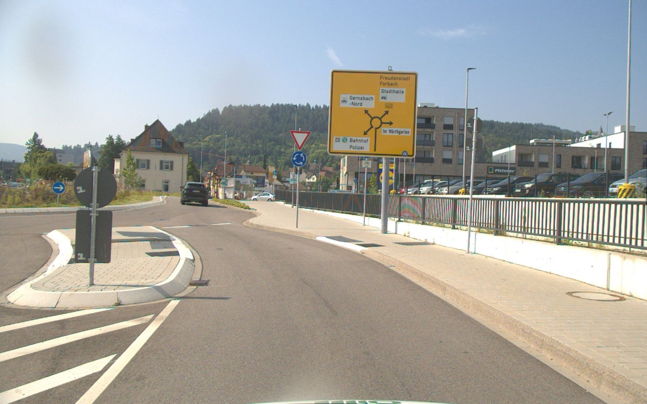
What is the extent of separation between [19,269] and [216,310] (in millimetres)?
5614

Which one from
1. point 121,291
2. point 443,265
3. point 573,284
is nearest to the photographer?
point 121,291

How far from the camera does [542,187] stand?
87.4 feet

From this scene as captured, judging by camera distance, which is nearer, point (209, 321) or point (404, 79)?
point (209, 321)

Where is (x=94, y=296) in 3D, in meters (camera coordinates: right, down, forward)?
(-3.16, 1.26, 7.34)

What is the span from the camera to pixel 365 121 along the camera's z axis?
762 inches

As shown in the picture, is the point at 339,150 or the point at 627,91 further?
the point at 627,91

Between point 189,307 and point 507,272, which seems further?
point 507,272

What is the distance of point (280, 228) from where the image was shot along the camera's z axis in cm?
2078

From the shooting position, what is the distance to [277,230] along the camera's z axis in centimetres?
2070

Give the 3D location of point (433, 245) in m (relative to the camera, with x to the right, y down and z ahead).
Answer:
(2.89, 1.22, 14.98)

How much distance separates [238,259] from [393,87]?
988cm

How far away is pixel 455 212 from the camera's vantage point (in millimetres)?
14838

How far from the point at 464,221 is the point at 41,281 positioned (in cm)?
998

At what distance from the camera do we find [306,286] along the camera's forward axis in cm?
878

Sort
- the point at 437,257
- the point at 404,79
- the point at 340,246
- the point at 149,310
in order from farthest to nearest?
the point at 404,79 > the point at 340,246 > the point at 437,257 > the point at 149,310

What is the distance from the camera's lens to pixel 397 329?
20.2ft

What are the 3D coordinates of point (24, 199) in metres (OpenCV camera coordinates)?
(-16.01, 0.04, 28.60)

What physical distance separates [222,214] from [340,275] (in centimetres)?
2064

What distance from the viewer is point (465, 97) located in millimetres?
35549

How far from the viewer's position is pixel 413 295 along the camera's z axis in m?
8.20

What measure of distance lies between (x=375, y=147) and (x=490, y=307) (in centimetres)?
1285

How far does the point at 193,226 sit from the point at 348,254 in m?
10.0
